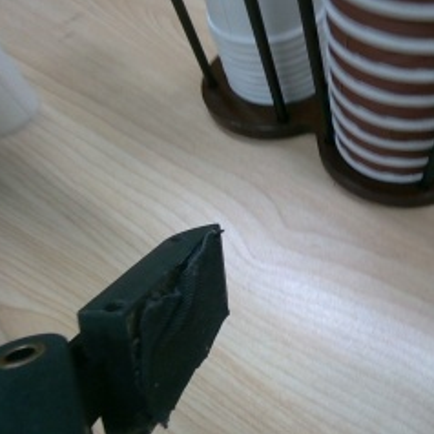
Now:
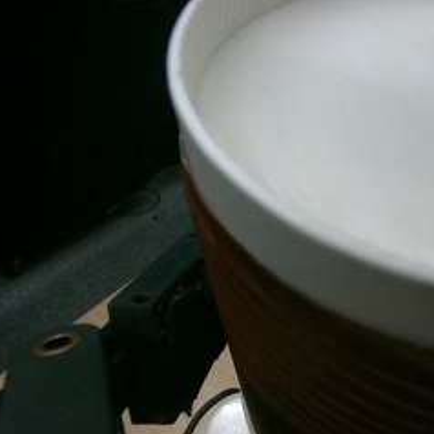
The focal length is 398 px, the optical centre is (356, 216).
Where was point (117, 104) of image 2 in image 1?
out of view
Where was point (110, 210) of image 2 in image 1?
out of view
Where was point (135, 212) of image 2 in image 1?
out of view
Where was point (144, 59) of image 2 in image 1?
out of view
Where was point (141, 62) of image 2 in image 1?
out of view
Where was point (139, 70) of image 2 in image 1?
out of view
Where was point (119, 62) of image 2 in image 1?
out of view
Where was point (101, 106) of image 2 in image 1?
out of view
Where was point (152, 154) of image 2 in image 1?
out of view
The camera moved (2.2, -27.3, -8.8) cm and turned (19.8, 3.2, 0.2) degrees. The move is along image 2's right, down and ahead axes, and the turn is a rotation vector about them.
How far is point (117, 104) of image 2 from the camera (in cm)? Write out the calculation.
Match in image 1: out of view, so can't triangulate
Depth by eye ≈ 136.3 cm
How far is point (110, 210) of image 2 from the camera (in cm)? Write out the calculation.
Match in image 1: out of view, so can't triangulate
Depth by eye ≈ 161.1 cm
